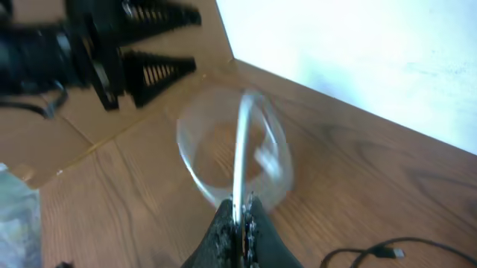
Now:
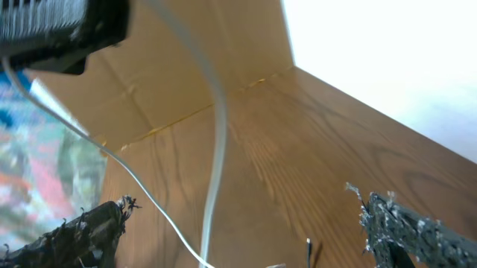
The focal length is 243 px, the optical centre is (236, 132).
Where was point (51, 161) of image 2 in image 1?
out of view
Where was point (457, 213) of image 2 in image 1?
[400, 169]
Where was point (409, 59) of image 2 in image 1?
[343, 42]
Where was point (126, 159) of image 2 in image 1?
[65, 186]
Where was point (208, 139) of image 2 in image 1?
[161, 145]
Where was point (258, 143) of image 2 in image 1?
[217, 140]
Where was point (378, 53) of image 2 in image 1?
[315, 39]
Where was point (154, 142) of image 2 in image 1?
[97, 160]
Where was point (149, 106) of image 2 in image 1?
[83, 120]
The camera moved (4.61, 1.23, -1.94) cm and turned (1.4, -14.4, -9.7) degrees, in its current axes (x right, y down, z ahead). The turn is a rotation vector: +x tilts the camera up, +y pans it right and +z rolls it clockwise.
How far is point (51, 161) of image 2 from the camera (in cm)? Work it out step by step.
Match in image 1: out of view, so can't triangulate
Depth ≈ 87.4 cm
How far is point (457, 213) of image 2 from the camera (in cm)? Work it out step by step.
Match in image 1: (400, 169)
Lens distortion: small
Corrected for the turn = (400, 169) rotated by (-1.4, 14.4, 9.7) degrees = (499, 225)
Disparity in x = 499 − 457 = 42 px
Pixels from centre = 499 − 236 = 263 px
Depth = (focal length × move right − pixels from centre × move ahead) / disparity = (243 × 4.61 − 263 × (-1.94)) / 42 = (1120.23 − (-510.22)) / 42 = 1630.45 / 42 = 38.8 cm
